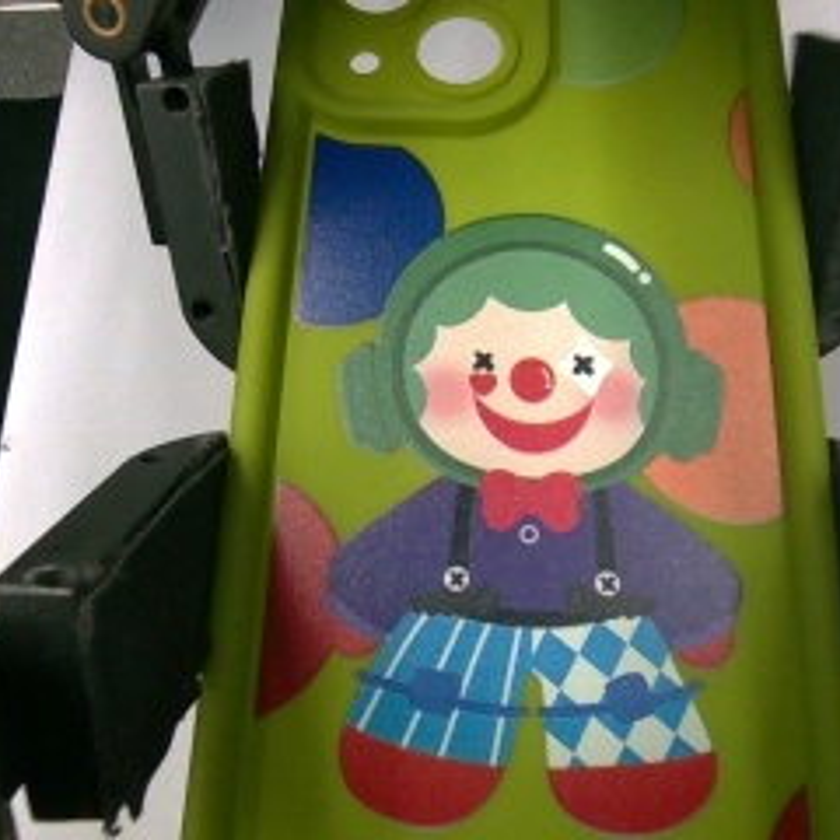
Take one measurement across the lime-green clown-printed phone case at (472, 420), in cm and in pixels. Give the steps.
Physical size ≈ 6.8 cm
Opposite edges: (236, 420), (820, 420)
Apparent size = 820 − 236 = 584 px
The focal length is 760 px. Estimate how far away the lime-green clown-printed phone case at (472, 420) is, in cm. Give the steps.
Distance from the camera = focal length × physical size ÷ apparent size = 760 × 6.8 ÷ 584 = 8.8 cm
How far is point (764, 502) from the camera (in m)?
0.088
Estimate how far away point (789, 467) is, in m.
0.087
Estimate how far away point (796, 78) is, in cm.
9.9
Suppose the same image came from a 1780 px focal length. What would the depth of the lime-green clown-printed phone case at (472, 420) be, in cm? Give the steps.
Distance from the camera = focal length × physical size ÷ apparent size = 1780 × 6.8 ÷ 584 = 20.7 cm
